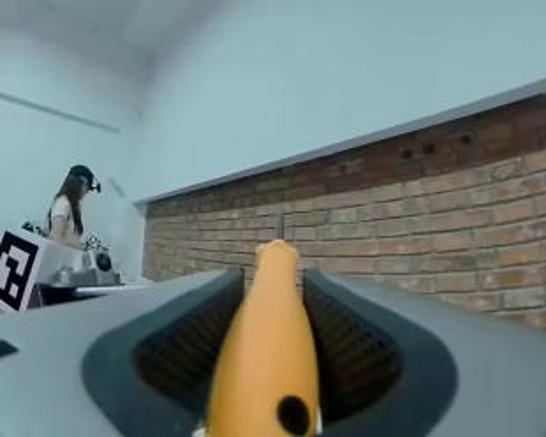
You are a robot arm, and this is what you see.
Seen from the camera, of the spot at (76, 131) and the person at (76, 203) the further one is the spot at (76, 131).
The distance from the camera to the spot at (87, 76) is 2.06 m.
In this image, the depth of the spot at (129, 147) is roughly 2.41 m.
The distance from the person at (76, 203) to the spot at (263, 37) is 1.71 m.
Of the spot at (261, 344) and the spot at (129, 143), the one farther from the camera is the spot at (129, 143).
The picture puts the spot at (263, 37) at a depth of 1.16 m.
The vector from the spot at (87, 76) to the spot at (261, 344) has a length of 3.03 m.
